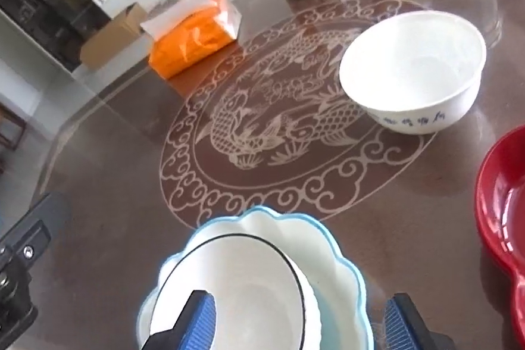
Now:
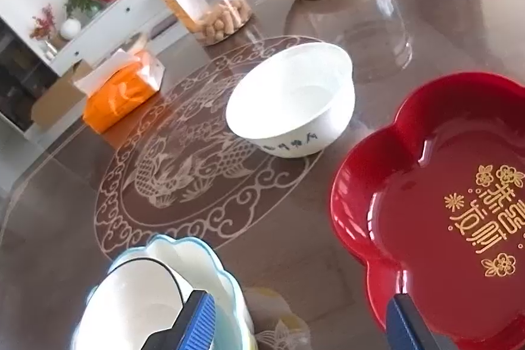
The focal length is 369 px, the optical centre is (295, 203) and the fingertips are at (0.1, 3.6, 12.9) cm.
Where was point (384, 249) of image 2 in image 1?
[517, 252]
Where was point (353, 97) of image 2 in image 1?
[480, 78]
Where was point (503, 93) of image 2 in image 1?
out of view
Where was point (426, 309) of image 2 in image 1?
out of view
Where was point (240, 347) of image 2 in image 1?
[363, 341]
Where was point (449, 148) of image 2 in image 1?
out of view
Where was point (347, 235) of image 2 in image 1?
[488, 231]
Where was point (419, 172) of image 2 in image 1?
out of view
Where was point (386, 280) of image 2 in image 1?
[519, 285]
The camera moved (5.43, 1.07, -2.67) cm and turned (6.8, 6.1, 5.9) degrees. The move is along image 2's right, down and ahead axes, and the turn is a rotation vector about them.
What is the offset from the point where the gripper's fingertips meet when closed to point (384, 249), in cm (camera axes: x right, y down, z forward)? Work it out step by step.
In image 1: (517, 252)
Lens distortion: too large to triangulate
Depth ~ 21.1 cm
Right of the camera = (x - centre x) * depth / focal length = (384 - 295) * 21.1 / 369 = 5.1 cm
Down from the camera = (y - centre y) * depth / focal length = (249 - 203) * 21.1 / 369 = 2.6 cm
Offset = (right, down, depth) - fingertips = (5.1, 2.6, 21.1) - (0.1, 3.6, 12.9) = (5.0, -1.0, 8.2) cm
Between the fingers? no
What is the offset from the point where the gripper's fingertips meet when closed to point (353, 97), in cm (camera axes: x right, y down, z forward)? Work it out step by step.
In image 1: (480, 78)
Lens distortion: too large to triangulate
Depth ~ 28.4 cm
Right of the camera ~ 4.7 cm
Down from the camera ~ -8.5 cm
Offset = (right, down, depth) - fingertips = (4.7, -8.5, 28.4) - (0.1, 3.6, 12.9) = (4.6, -12.1, 15.5) cm
Between the fingers? no
